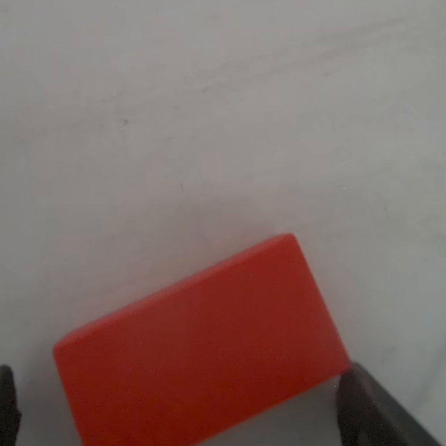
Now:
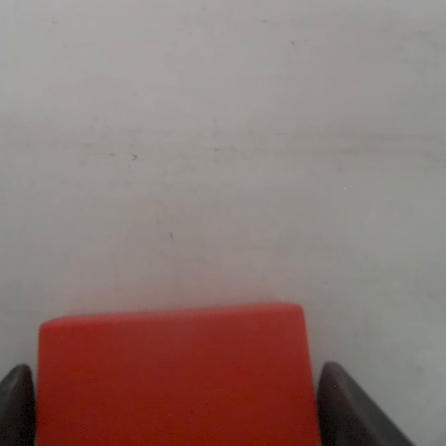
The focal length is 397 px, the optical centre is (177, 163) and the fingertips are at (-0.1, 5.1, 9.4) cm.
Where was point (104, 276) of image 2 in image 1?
[128, 245]
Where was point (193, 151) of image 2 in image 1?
[181, 99]
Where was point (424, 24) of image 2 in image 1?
out of view
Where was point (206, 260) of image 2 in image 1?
[222, 200]
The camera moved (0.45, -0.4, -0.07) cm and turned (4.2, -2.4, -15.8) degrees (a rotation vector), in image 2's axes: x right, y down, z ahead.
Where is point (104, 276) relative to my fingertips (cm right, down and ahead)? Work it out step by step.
Same point in image 1: (128, 245)
Lens distortion: small, but non-square pixels can throw off triangulation
Depth by eye ≈ 10.6 cm
Right of the camera ≈ -2.0 cm
Down from the camera ≈ 2.8 cm
From the fingertips = (right, down, depth) - fingertips = (-2.0, 2.8, 10.6) - (-0.1, 5.1, 9.4) = (-1.9, -2.3, 1.2) cm
Between the fingers? no
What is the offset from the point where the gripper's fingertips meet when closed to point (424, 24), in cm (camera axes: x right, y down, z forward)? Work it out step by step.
Same point in image 1: out of view, so can't triangulate
Depth by eye ≈ 12.4 cm
Right of the camera ≈ 7.7 cm
Down from the camera ≈ -4.1 cm
From the fingertips = (right, down, depth) - fingertips = (7.7, -4.1, 12.4) - (-0.1, 5.1, 9.4) = (7.8, -9.2, 3.0) cm
Between the fingers? no
